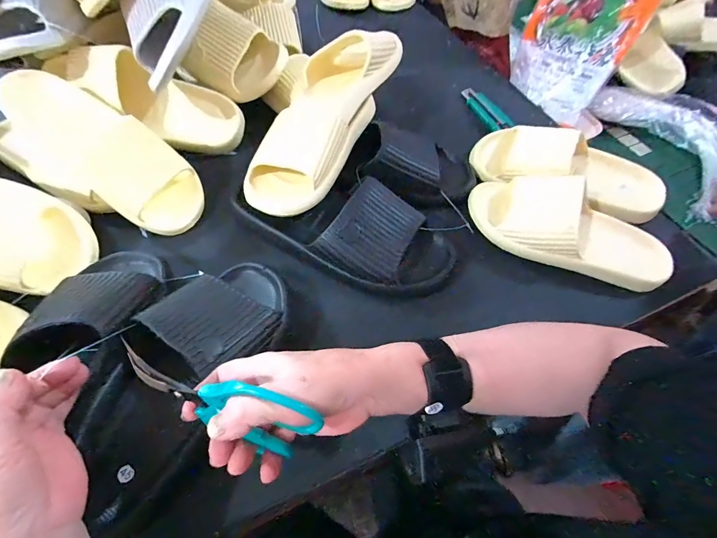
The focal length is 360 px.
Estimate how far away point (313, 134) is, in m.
0.401
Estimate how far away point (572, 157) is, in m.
0.453
